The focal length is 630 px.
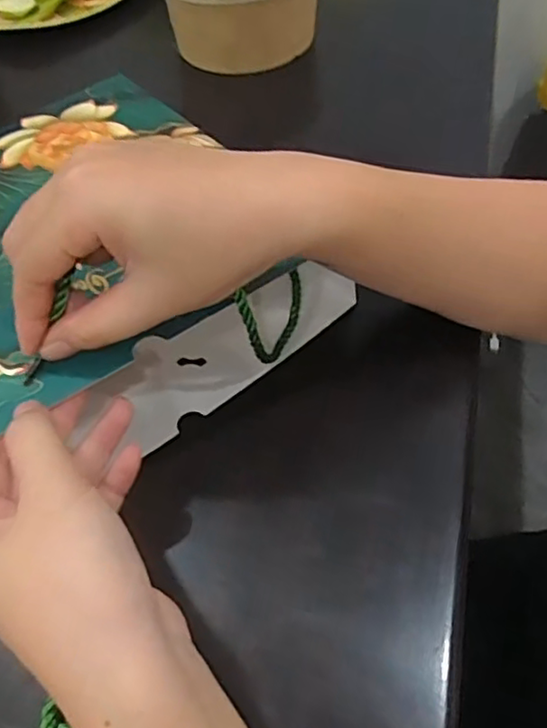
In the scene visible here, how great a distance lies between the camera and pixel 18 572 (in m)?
0.20

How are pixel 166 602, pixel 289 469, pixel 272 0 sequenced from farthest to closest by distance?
pixel 272 0 → pixel 289 469 → pixel 166 602

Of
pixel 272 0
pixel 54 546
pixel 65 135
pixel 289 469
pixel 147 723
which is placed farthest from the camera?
pixel 272 0

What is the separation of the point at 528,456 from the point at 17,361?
3.255ft

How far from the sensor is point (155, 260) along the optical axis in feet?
0.76

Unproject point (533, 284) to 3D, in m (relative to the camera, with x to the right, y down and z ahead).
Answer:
(0.134, -0.041, 0.332)

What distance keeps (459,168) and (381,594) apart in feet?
2.30

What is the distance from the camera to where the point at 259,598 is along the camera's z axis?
290 millimetres

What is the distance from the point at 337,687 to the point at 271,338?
0.624 feet

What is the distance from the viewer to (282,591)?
292 millimetres

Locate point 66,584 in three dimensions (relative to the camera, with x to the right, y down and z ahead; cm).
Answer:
(-6.6, 7.0, 19.9)

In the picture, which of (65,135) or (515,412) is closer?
(65,135)

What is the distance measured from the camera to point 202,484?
32.2 centimetres

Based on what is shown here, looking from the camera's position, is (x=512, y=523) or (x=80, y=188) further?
(x=512, y=523)

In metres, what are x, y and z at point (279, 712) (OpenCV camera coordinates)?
(0.002, 0.143, 0.262)

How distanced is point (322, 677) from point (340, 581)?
0.137 ft

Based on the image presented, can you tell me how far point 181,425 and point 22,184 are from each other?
175mm

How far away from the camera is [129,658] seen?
19.1cm

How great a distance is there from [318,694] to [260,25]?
0.48m

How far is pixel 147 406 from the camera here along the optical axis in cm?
34.8

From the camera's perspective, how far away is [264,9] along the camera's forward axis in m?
0.50

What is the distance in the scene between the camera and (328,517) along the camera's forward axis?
31.4 cm

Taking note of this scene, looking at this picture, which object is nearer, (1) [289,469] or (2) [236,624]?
(2) [236,624]
